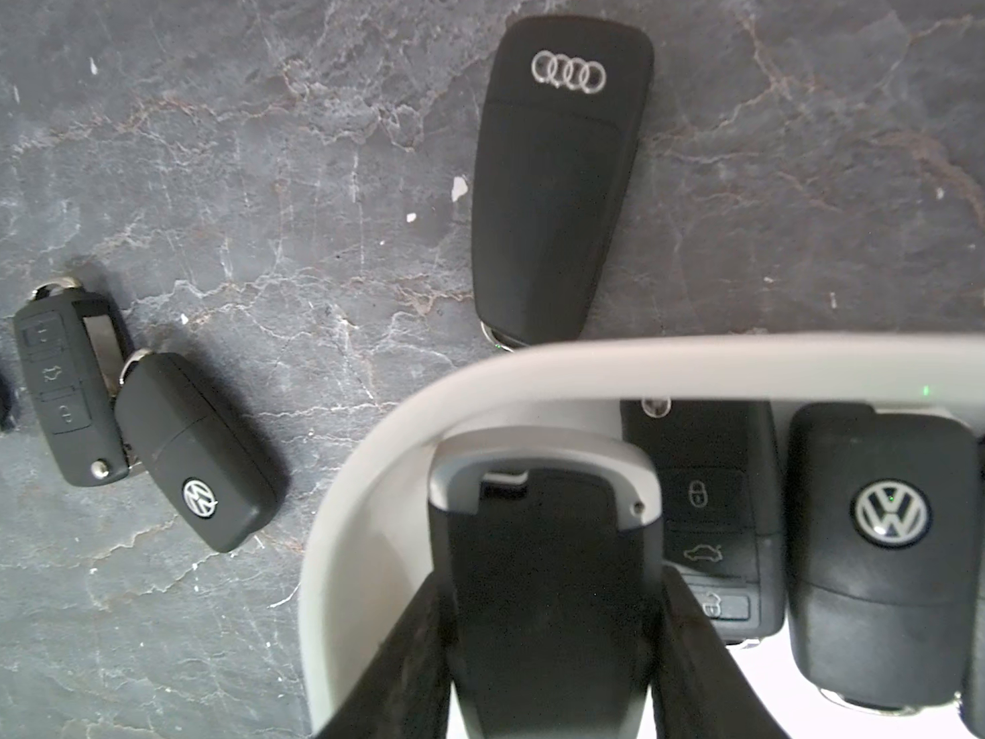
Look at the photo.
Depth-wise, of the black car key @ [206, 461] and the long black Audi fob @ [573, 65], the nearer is the long black Audi fob.
